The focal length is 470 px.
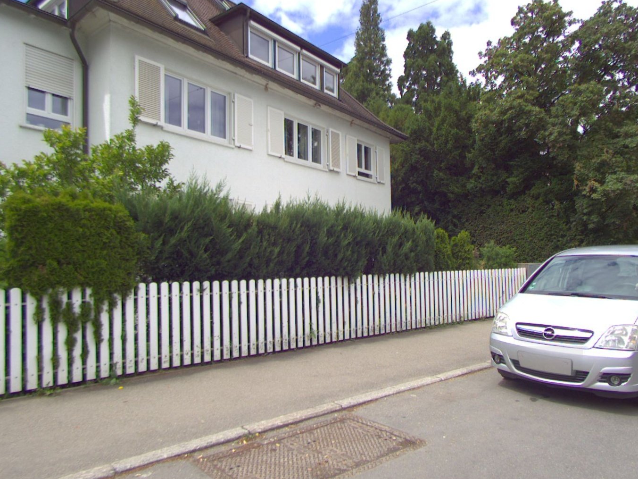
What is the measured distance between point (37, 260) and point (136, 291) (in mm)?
1089

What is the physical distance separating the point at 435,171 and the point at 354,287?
1476 cm

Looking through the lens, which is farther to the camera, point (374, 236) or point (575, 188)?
point (575, 188)

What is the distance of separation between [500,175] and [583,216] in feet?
11.5

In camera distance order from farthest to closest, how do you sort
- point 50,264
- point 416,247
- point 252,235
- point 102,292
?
1. point 416,247
2. point 252,235
3. point 102,292
4. point 50,264

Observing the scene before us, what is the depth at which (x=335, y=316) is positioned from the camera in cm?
802

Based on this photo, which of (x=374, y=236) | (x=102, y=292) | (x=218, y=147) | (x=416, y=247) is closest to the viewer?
(x=102, y=292)

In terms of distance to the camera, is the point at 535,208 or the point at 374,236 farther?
the point at 535,208

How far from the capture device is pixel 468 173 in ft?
67.1

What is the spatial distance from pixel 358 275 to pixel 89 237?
406 centimetres

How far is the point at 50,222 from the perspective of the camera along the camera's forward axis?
4.90 metres

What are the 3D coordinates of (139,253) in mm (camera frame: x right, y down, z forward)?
(-2148, 156, 5581)

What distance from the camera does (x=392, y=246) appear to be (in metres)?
8.28

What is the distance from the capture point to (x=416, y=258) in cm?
891

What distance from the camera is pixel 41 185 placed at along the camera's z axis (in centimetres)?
552

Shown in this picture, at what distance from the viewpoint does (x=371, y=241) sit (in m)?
8.10

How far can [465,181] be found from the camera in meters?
20.5

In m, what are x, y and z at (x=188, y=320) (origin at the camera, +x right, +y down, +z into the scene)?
(-1.78, 1.07, 6.40)

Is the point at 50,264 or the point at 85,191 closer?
the point at 50,264

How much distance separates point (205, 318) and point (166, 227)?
1.24 m

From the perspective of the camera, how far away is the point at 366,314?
313 inches

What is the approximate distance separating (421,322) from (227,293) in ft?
13.6

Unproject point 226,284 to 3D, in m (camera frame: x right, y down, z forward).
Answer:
(-1.24, 0.59, 6.27)
